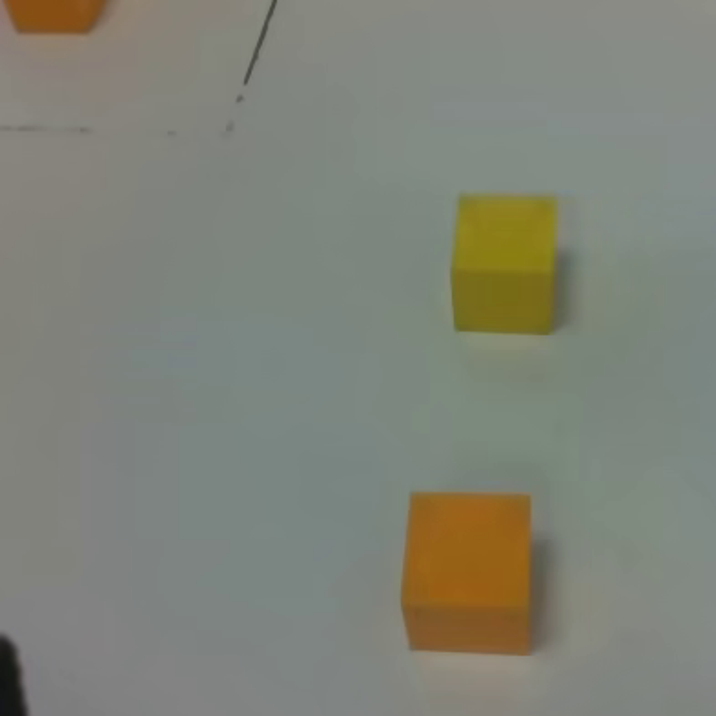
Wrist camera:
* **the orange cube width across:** 41 mm
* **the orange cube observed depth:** 350 mm
